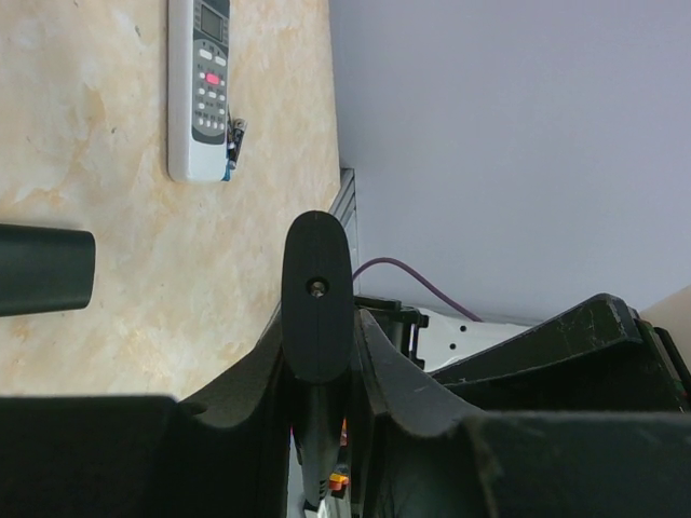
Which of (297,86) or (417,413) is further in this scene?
(297,86)

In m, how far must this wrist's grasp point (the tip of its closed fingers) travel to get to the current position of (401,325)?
0.35

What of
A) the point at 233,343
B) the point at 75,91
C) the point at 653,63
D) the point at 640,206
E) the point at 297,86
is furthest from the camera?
the point at 640,206

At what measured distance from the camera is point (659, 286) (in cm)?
75.6

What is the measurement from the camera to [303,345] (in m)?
0.09

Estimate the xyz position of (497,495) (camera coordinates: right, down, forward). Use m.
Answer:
(0.011, 0.017, 0.034)

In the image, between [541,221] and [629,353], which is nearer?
[629,353]

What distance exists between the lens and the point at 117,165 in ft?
0.83

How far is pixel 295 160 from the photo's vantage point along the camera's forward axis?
0.52m

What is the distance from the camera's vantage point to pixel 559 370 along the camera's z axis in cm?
18.4

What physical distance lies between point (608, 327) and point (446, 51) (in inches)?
21.43

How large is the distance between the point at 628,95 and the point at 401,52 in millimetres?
297

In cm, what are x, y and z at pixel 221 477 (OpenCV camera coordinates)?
(-1.3, 2.4, 5.0)

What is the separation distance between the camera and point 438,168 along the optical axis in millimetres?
734

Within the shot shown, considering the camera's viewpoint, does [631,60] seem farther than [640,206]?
No

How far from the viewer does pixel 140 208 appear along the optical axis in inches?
10.90

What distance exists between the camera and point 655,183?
26.06 inches

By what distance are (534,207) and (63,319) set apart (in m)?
0.67

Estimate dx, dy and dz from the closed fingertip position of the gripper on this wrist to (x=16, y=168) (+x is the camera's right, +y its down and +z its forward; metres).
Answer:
(-0.136, -0.058, 0.045)

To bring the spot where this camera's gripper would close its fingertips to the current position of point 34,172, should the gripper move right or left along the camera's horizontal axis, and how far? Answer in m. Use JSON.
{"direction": "left", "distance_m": 0.134}

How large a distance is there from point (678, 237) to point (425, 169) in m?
0.38

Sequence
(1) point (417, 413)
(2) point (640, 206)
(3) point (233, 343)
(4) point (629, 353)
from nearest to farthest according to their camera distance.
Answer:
(1) point (417, 413) → (4) point (629, 353) → (3) point (233, 343) → (2) point (640, 206)

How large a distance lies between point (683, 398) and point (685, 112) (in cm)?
58.4

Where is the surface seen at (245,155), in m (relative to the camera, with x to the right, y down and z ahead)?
(-0.087, -0.089, 0.402)

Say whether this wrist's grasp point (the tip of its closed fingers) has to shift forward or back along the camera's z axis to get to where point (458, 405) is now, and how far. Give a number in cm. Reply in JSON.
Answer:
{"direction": "back", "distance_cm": 6.3}

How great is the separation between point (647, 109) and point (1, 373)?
0.72 m

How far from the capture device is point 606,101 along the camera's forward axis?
0.61 metres
